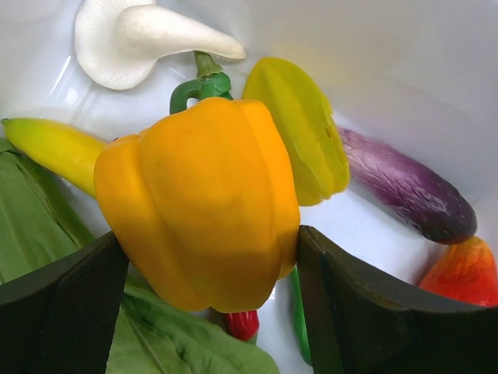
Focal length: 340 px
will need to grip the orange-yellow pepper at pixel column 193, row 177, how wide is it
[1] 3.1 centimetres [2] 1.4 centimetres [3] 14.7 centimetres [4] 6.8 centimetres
4
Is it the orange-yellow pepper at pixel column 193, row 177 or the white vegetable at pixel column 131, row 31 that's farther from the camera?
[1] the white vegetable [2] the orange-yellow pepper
1
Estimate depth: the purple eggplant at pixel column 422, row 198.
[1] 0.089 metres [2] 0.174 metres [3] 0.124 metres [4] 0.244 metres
4
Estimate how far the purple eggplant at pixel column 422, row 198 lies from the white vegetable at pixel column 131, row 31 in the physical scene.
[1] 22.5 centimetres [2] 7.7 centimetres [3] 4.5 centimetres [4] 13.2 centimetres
1
